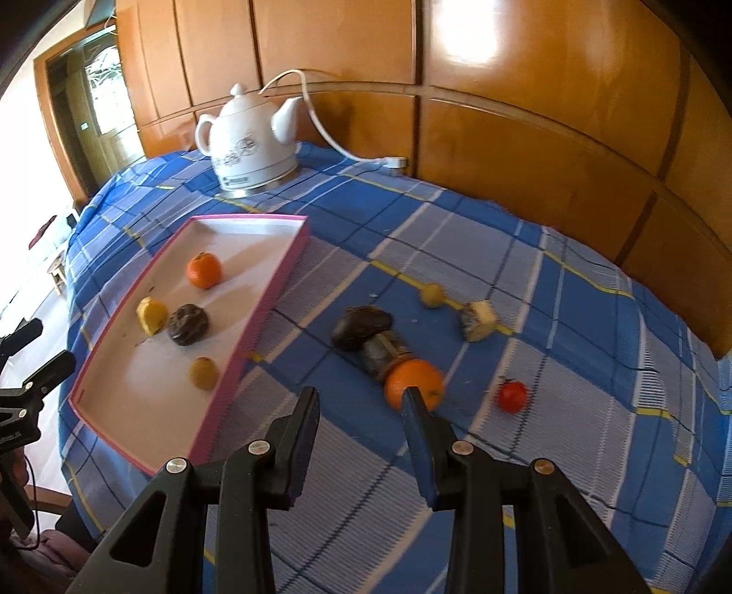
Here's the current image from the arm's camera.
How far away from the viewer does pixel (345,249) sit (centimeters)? 31.8 cm
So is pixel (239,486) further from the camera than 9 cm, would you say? no
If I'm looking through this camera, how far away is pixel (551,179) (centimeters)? 30.7 cm
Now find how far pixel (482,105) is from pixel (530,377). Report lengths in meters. 0.370 m
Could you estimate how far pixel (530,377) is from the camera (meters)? 0.216 m
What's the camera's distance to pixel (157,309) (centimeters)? 24.2 cm
